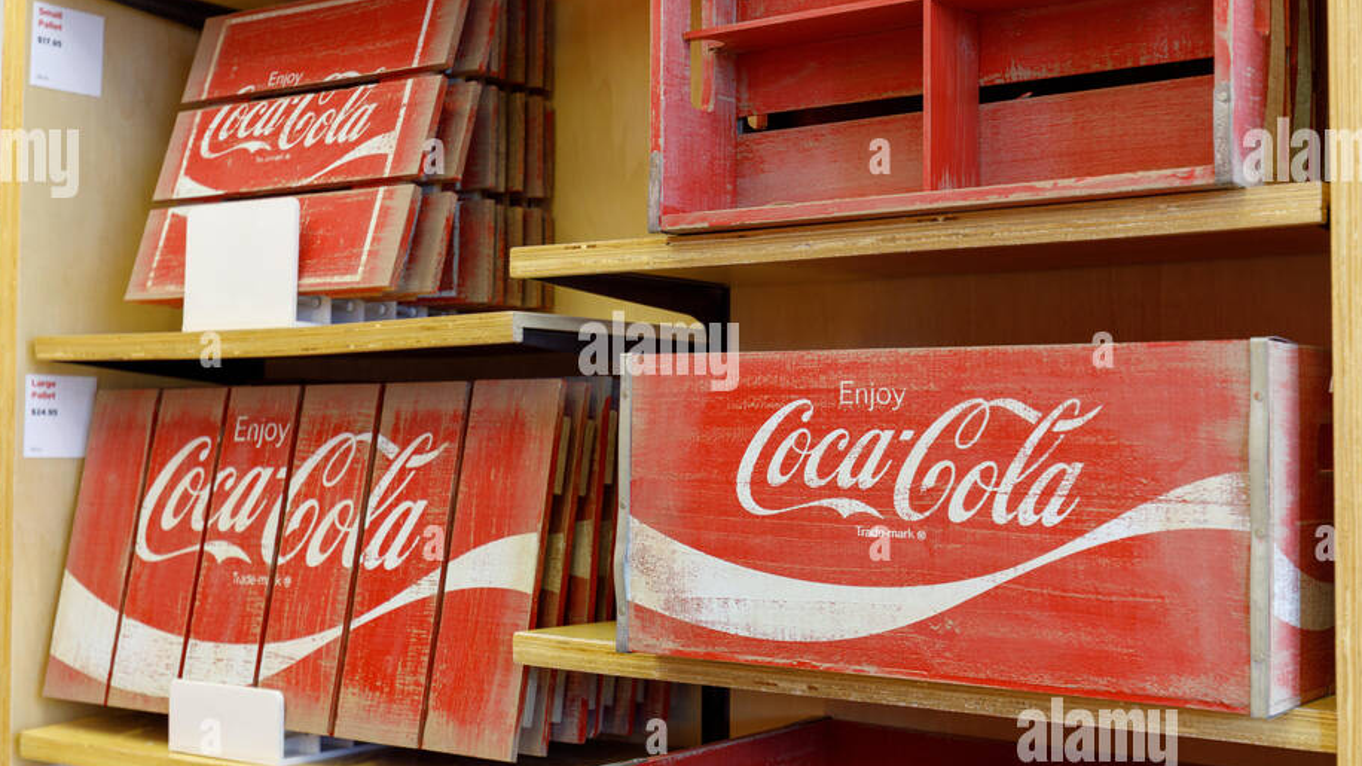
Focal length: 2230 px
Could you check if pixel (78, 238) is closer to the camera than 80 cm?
No
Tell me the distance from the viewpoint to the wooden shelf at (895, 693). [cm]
132
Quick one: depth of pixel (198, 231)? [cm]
175
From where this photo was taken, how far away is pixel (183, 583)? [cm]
177
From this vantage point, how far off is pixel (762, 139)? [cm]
150
